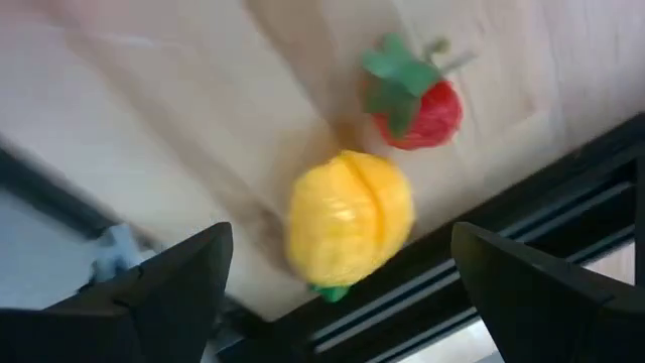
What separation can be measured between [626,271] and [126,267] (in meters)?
0.312

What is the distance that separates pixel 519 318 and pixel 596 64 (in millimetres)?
127

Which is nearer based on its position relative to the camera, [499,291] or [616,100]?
[499,291]

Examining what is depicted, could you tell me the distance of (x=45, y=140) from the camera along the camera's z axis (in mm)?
116

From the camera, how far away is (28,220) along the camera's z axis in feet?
0.423

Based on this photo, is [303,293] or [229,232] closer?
[229,232]

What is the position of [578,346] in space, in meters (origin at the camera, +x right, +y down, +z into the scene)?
(0.051, 0.033, 0.064)

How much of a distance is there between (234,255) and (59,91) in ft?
0.319

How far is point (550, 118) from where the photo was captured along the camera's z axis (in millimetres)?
154

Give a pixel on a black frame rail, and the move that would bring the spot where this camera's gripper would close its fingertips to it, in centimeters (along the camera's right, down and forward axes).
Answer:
(431,264), offset (4.8, 2.6, 6.3)

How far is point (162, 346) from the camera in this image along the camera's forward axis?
2.59 inches

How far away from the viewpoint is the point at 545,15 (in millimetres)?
126

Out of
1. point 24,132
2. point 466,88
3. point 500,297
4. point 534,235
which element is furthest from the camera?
point 534,235

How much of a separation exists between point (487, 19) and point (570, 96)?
62 millimetres

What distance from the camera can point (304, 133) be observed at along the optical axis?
134 mm

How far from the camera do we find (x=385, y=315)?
0.188 m

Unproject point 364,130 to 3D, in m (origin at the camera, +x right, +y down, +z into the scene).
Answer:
(0.018, -0.021, 0.138)

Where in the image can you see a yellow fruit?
(349, 227)

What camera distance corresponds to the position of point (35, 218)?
12.9 centimetres
